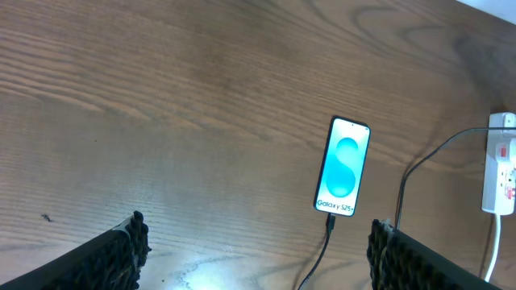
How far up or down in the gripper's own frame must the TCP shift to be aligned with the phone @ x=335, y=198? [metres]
0.200 m down
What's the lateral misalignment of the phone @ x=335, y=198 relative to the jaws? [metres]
0.126 m right
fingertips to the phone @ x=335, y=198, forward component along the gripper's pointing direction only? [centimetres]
28.4 cm
